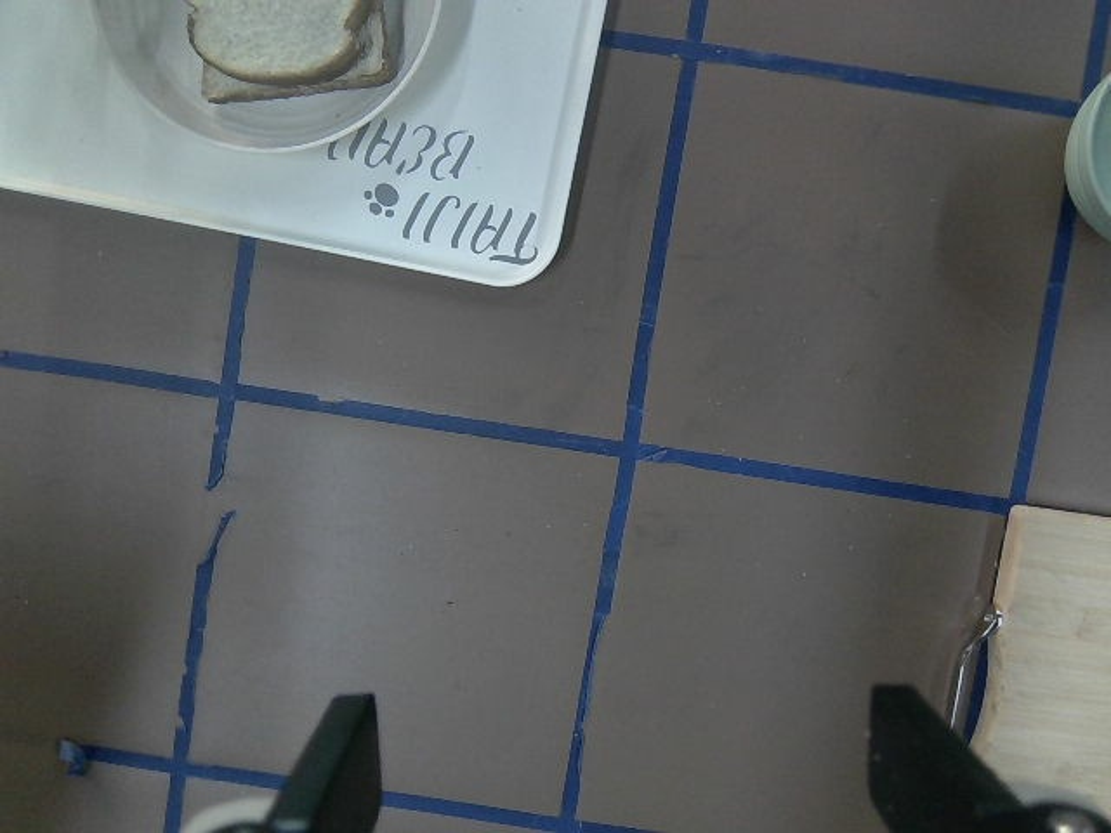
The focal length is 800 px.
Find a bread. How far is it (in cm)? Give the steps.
Location: (261, 42)
Edge pixels: (191, 42), (358, 42)
Size in pixels = 358 - 191 = 167 px
True size ~ 9.3 cm
Depth = focal length * true size / size in pixels = 800 * 9.3 / 167 = 44.6 cm
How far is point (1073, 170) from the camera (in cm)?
45.0
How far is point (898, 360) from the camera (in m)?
0.483
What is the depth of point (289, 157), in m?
0.477
